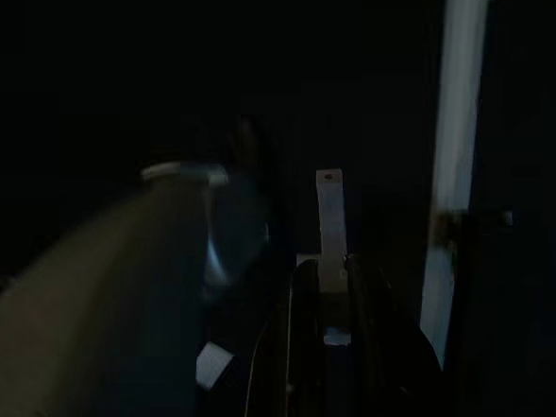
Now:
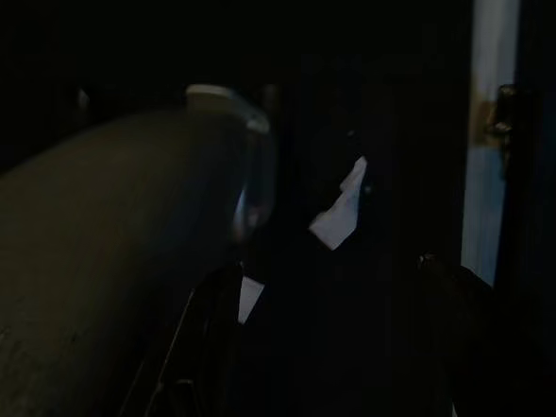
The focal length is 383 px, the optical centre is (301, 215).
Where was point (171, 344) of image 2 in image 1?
on the gripper
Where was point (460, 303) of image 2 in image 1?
on the gripper
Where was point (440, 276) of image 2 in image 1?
on the gripper
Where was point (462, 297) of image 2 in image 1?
on the gripper
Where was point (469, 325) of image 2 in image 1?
on the gripper
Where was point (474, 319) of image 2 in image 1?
on the gripper
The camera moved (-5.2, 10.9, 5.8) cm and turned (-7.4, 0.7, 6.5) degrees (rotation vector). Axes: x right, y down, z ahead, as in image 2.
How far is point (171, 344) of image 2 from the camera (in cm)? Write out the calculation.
In image 1: it moves with the camera, so can't triangulate
Depth ≈ 7.1 cm
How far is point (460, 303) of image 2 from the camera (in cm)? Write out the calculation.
In image 1: it moves with the camera, so can't triangulate
Depth ≈ 8.4 cm
